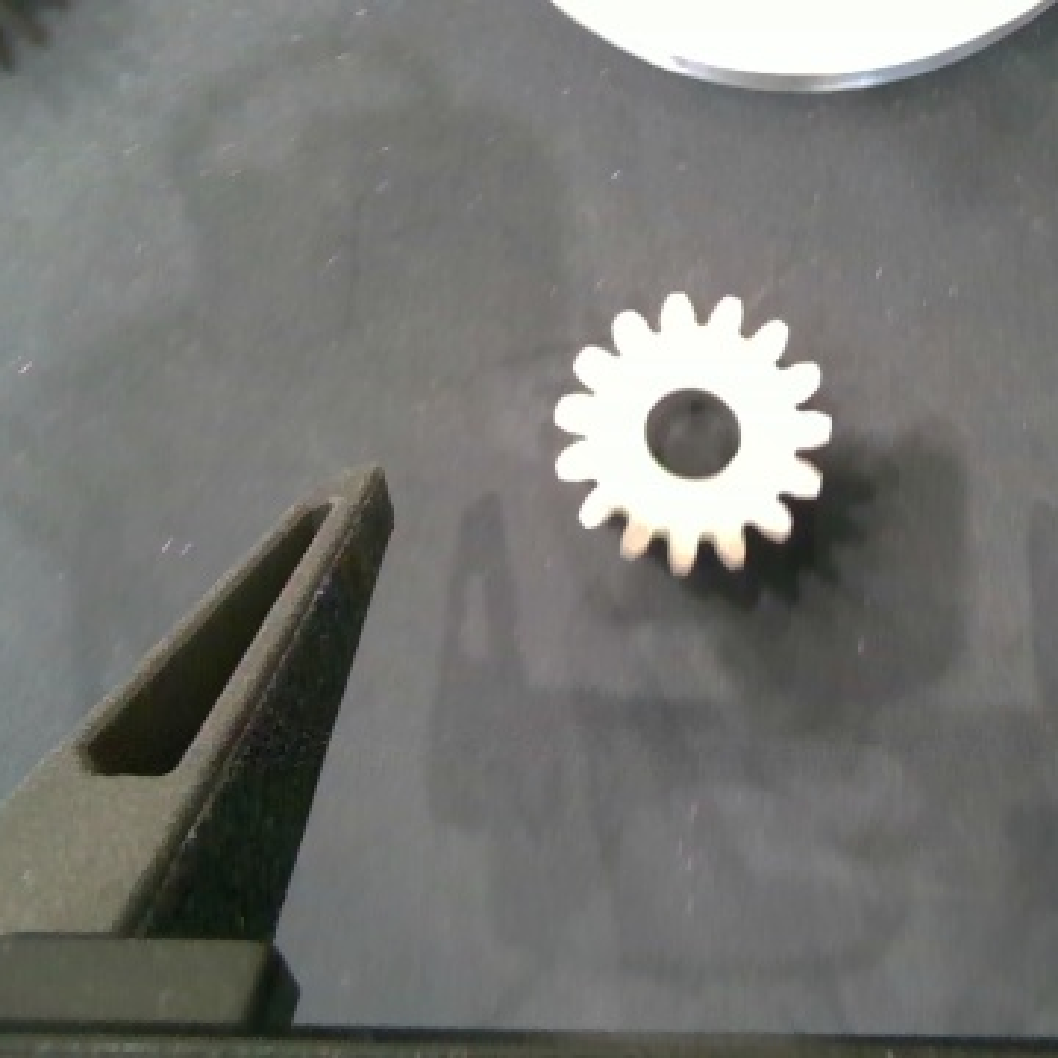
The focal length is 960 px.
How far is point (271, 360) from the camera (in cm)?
17.1
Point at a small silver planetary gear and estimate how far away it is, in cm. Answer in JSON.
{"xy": [680, 368], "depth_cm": 14.8}
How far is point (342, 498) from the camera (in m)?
0.114
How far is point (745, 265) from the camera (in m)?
0.167
